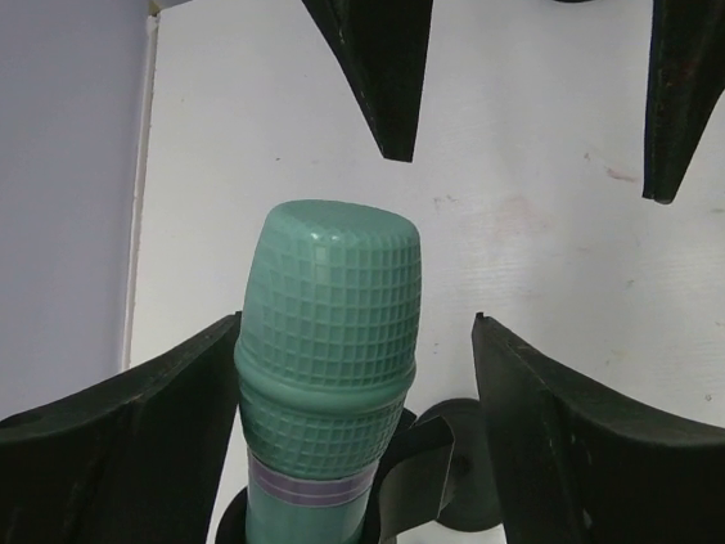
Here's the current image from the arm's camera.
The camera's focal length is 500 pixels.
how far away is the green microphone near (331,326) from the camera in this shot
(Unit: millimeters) 105 millimeters
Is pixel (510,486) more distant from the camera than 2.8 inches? Yes
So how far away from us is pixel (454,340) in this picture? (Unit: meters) 0.470 meters
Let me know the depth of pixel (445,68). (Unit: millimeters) 531 millimeters
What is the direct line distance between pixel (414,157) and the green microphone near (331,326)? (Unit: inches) 17.4 inches
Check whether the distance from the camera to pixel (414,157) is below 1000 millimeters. Yes
